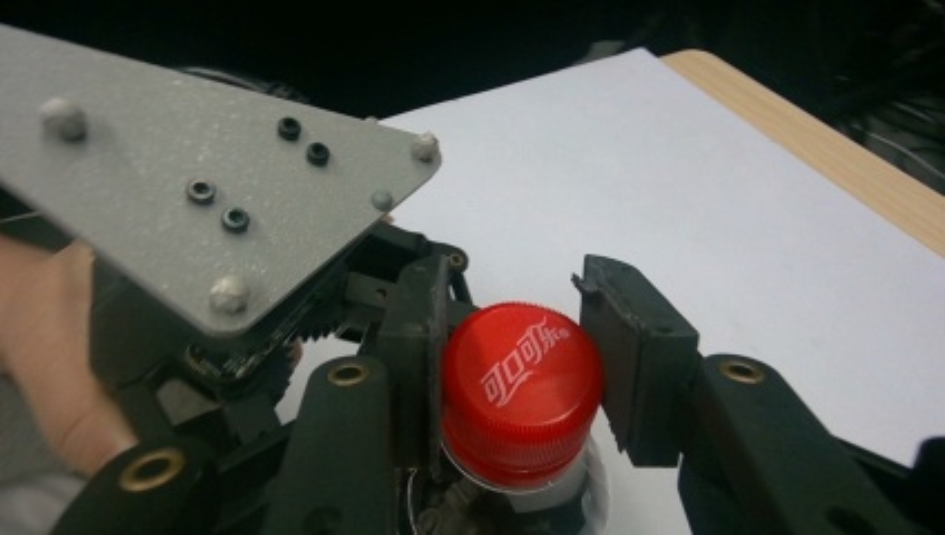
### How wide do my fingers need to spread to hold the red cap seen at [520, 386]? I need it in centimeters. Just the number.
3.2

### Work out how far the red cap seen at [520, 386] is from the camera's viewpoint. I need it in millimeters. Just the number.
93

